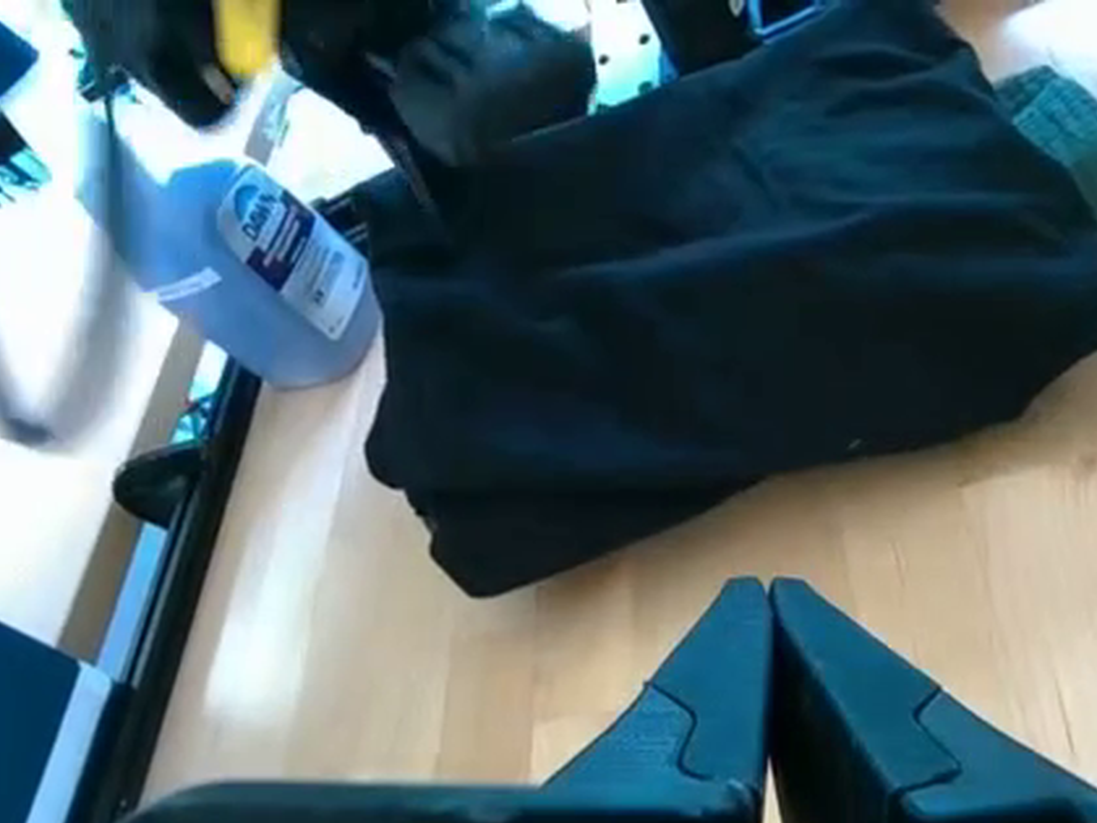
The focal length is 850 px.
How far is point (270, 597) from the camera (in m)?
0.46
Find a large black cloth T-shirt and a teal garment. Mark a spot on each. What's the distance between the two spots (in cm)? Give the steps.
Large black cloth T-shirt: at (766, 278), depth ~ 31.0 cm
Teal garment: at (1066, 121), depth ~ 32.1 cm
Gap across the image ~ 13.2 cm
Depth gap = 32.1 - 31.0 = 1.1 cm
Distance = sqrt(gap across the image**2 + depth gap**2) = sqrt(13.2**2 + 1.1**2) = 13.2 cm
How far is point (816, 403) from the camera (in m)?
0.32
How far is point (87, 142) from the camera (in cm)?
43.5
